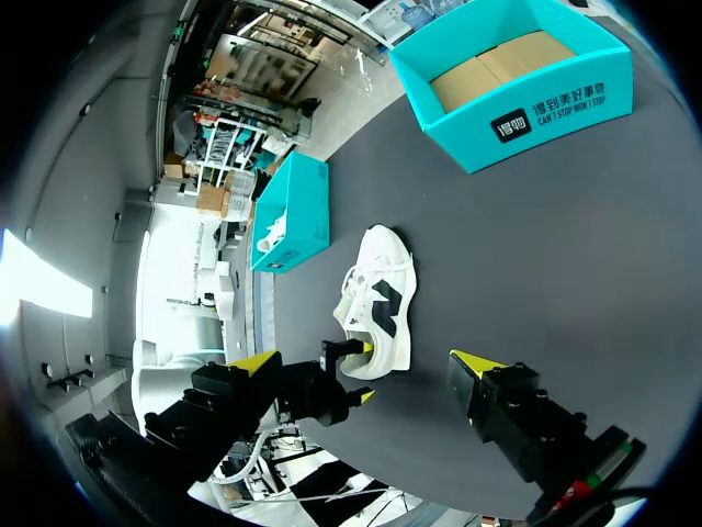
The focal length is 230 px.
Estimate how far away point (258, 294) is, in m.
1.224
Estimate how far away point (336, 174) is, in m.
0.666
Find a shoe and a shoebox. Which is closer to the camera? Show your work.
Shoe: pixel (378, 288), depth ≈ 39.4 cm
Shoebox: pixel (296, 192), depth ≈ 60.3 cm
Depths: 39.4 < 60.3
Closer to the camera: shoe
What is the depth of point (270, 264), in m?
0.761
